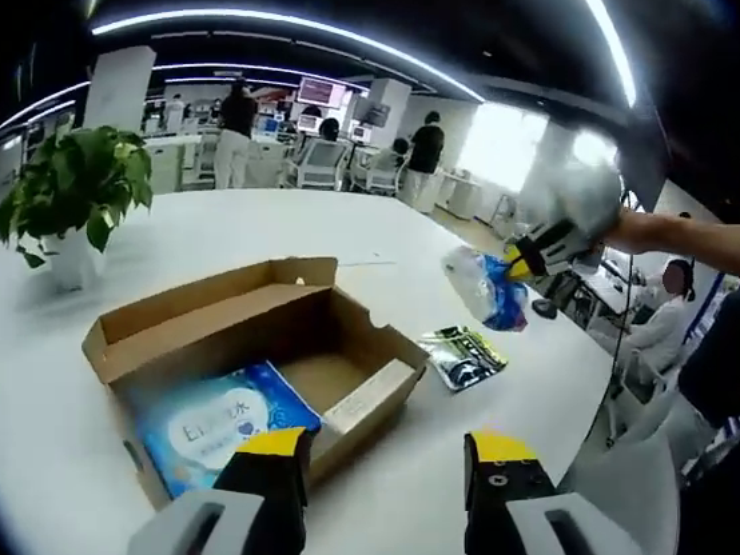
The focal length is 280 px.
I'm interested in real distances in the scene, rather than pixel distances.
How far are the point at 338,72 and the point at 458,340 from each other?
656.3cm

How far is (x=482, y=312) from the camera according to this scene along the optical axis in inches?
11.97

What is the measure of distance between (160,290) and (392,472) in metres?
0.451

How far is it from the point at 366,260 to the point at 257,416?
0.464m

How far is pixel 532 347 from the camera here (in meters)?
0.509

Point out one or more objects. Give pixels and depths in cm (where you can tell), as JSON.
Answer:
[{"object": "potted plant", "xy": [75, 196]}, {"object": "brown shoe box", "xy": [378, 339], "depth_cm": 32.5}, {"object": "blue tissue pack", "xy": [222, 423], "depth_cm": 21.3}, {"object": "dark green packet", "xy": [462, 354], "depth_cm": 43.5}, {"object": "soft blue-and-white pack", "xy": [486, 290], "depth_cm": 30.3}]

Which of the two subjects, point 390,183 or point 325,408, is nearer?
point 325,408

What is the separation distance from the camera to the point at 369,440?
0.889 feet

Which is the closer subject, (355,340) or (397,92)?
(355,340)

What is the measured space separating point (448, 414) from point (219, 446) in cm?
27.5

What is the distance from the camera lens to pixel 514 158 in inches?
160.44

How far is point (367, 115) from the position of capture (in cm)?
324.3

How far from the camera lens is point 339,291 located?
13.75 inches

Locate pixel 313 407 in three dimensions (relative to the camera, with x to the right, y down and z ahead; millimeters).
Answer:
(-66, 146, 290)

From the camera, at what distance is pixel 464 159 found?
4758mm

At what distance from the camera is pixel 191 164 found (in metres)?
2.588

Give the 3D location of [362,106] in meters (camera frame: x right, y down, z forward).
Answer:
(-0.128, -2.212, 3.133)

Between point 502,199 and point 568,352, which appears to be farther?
point 502,199
